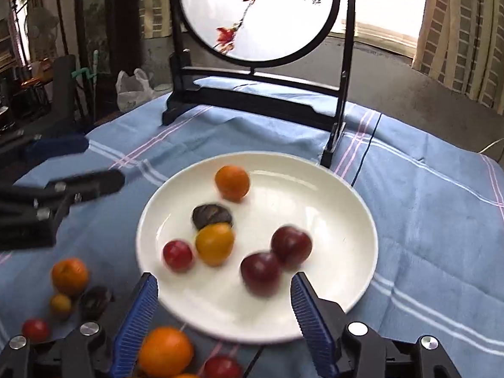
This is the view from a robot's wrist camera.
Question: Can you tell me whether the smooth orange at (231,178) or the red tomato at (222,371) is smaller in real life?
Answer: The red tomato

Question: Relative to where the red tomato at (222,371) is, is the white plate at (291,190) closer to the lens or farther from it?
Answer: Farther

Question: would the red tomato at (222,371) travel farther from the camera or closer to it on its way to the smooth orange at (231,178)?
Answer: Farther

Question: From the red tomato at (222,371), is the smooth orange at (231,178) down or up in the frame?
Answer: Up

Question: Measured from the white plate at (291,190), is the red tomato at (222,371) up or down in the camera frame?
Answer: Down

